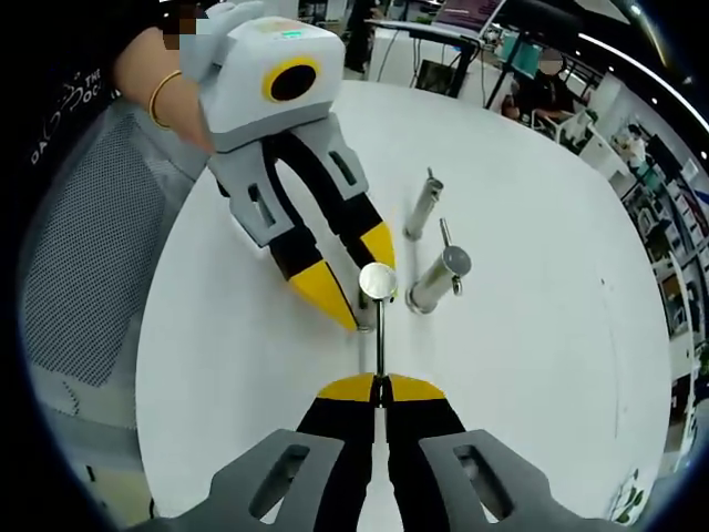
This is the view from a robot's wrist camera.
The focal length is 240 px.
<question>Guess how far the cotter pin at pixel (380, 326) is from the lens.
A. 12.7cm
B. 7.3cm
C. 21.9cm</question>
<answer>A.</answer>
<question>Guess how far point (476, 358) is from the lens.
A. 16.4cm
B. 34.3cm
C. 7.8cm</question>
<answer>A.</answer>
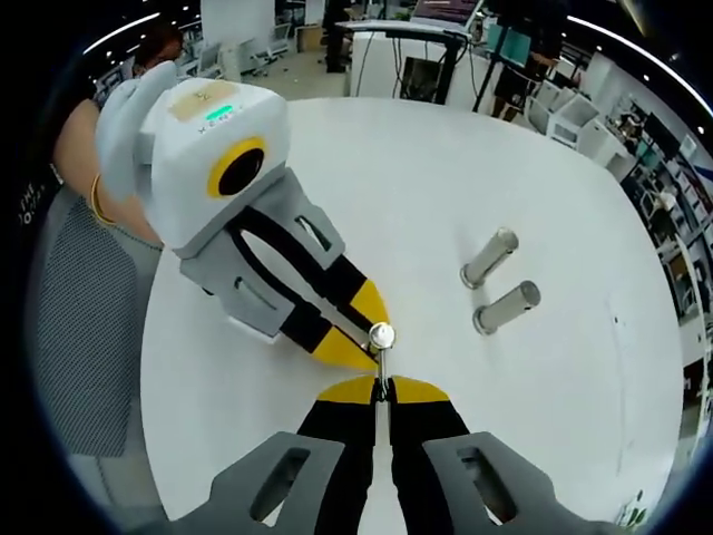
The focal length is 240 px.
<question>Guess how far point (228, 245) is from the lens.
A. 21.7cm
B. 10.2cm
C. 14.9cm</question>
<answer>B.</answer>
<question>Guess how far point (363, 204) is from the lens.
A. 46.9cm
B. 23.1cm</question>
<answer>B.</answer>
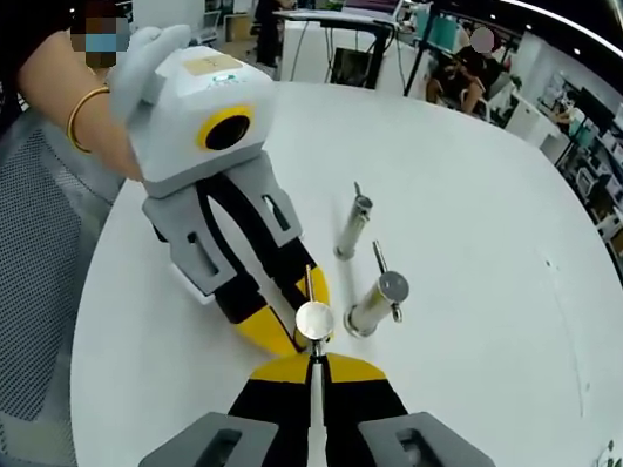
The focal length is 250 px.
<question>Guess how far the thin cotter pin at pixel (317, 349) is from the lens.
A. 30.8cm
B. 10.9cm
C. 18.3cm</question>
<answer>B.</answer>
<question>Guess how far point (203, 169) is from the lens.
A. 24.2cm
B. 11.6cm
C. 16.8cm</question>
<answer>B.</answer>
